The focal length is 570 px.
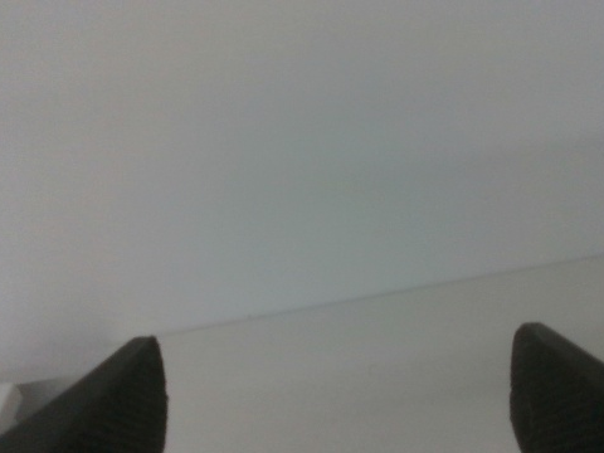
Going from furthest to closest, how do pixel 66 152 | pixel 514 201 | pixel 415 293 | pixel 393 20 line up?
pixel 415 293
pixel 514 201
pixel 66 152
pixel 393 20

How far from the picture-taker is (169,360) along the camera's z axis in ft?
2.20

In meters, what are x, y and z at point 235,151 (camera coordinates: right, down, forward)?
(-0.069, -0.079, 0.603)

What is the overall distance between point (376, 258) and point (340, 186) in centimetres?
10.5

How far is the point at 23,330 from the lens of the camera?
68.9 cm

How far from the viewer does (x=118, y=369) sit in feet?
0.34

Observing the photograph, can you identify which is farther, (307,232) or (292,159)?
(307,232)

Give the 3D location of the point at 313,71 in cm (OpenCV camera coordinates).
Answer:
(1.2, -15.5, 57.0)

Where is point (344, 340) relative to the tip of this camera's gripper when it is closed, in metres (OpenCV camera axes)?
(0.038, 0.100, 0.524)

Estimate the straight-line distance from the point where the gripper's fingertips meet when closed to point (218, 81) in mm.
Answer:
492

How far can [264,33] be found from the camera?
0.55m

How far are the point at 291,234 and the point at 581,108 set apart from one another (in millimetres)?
345

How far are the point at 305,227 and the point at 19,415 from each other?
0.42 meters

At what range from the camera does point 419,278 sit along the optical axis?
690 millimetres

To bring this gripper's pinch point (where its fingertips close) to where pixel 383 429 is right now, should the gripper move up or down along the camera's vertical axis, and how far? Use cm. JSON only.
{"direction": "down", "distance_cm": 15.9}

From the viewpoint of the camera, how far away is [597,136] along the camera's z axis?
2.027 feet

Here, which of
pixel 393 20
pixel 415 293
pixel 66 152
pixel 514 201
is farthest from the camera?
pixel 415 293

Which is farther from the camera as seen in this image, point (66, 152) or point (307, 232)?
point (307, 232)

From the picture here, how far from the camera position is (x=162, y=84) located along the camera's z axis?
56.8cm

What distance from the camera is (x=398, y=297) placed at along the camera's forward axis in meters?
0.69

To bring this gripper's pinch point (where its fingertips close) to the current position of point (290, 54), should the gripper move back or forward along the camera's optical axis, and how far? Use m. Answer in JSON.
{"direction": "forward", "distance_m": 0.443}

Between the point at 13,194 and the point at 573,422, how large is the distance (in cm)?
62.8

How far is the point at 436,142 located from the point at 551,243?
0.20 meters

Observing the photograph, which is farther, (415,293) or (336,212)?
(415,293)

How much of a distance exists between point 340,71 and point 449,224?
0.22m

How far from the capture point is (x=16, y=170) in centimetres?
59.9

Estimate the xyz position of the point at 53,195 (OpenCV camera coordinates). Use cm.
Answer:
(-26.0, -3.2, 61.4)
